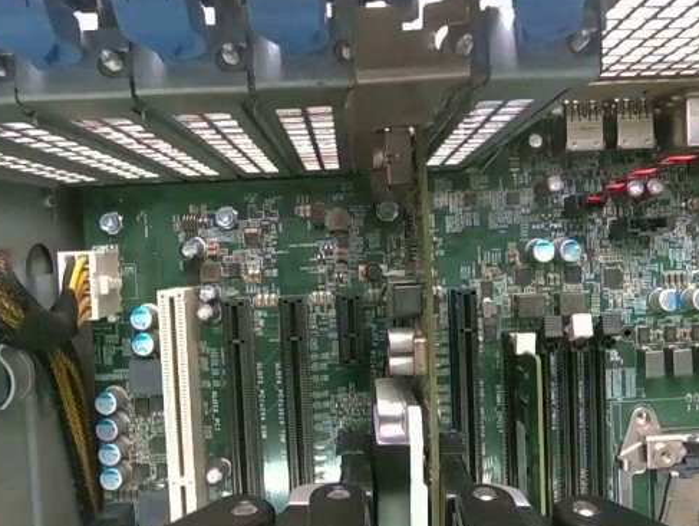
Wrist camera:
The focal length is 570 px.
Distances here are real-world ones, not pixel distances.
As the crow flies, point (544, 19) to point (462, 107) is 0.031 m.
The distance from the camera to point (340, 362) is 0.207 m.
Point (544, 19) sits 0.090 m from the camera.
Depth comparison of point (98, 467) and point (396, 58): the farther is point (98, 467).
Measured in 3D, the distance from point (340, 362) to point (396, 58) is 0.131 m.
